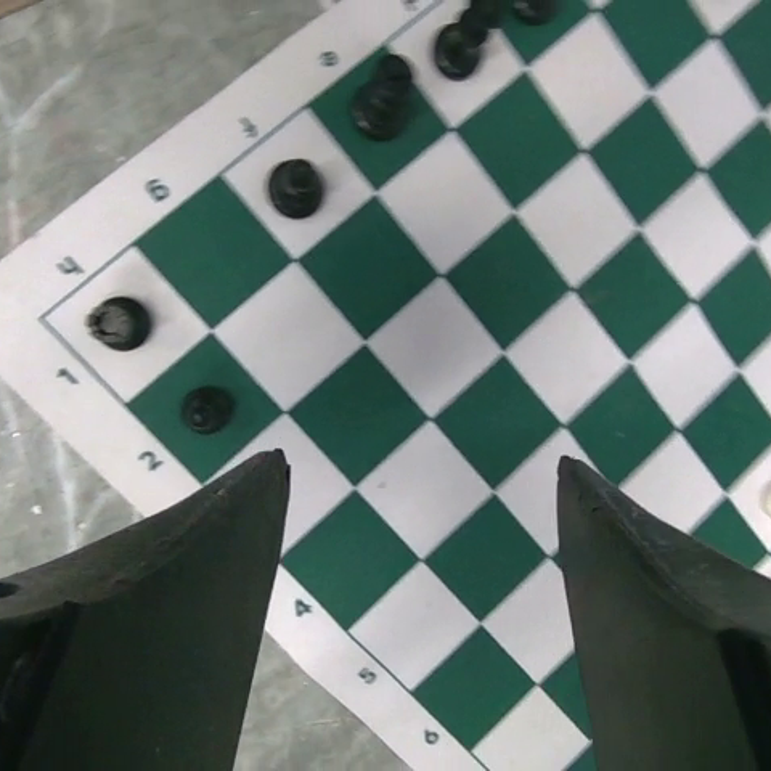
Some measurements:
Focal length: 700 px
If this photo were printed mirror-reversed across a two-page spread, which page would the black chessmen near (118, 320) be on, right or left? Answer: right
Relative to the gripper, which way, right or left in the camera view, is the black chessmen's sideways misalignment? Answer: left
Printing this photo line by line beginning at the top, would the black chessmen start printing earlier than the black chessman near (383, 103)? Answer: no
